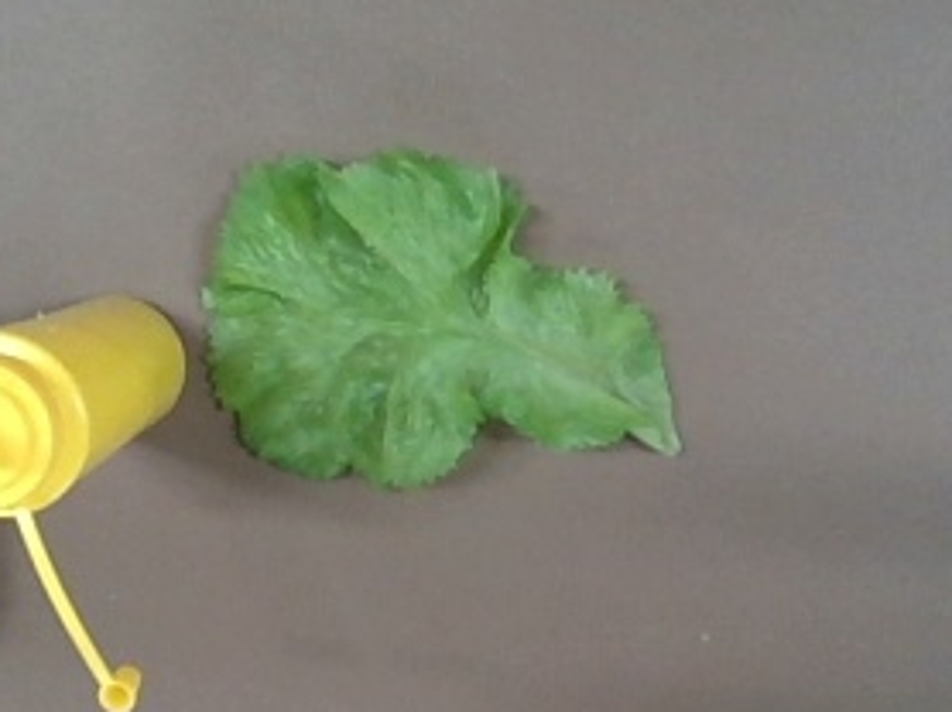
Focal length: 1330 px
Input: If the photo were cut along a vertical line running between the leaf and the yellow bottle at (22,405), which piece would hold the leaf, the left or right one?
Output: Right
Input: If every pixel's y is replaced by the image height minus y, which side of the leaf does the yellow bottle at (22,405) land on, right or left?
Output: Left
